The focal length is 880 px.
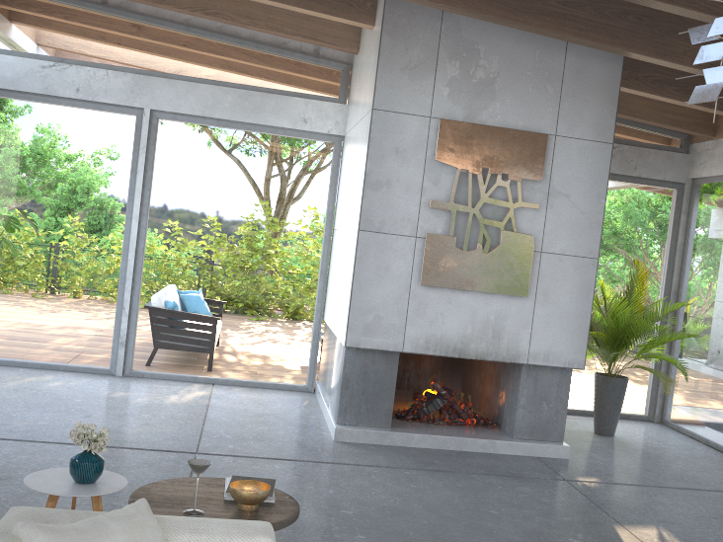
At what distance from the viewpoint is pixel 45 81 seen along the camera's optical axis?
8.66 m

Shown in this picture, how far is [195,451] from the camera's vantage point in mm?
6285

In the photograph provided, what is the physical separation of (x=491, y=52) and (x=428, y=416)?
3.13m

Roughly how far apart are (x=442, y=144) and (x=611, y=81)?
5.06 feet

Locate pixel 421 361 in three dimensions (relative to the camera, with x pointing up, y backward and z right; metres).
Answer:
(-0.96, -9.26, 0.63)

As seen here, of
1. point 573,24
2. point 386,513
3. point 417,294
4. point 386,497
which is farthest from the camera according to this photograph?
point 417,294

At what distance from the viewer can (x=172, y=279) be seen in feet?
29.4

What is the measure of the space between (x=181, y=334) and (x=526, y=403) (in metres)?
3.65

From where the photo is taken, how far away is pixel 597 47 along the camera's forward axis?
6655 mm

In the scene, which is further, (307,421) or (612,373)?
(612,373)

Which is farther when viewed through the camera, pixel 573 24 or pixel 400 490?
pixel 573 24

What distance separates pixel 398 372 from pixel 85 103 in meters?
4.14

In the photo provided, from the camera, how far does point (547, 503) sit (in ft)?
19.3

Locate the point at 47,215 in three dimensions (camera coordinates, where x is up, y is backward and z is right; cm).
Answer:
(54, -879, -308)

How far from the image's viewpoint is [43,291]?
8.82 meters

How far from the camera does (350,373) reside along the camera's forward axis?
7.19m

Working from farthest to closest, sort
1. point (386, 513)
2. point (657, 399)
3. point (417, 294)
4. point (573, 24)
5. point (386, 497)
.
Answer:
point (657, 399), point (417, 294), point (573, 24), point (386, 497), point (386, 513)

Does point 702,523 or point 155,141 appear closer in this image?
point 702,523

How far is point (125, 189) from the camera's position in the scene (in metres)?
8.86

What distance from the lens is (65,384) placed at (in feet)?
26.8

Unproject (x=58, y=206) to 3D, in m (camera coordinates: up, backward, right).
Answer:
(0.63, -8.79, -2.98)

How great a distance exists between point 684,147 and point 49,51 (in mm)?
6696

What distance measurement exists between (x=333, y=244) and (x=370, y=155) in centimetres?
209
